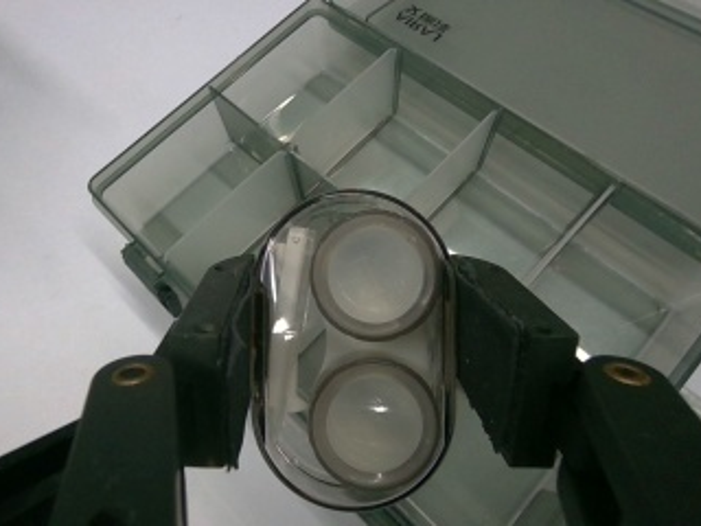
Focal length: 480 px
Give me the range from the camera to the spot at (99,121). Report lengths in cm. Somewhere near 23.9 cm.
Verify: the spot at (309,222) has smaller depth from the camera than the spot at (553,257). Write 1 for yes and 0 for no. 1
Ranking the spot at (342,62) and the spot at (53,288) by distance from the camera, which comes out farther? The spot at (342,62).
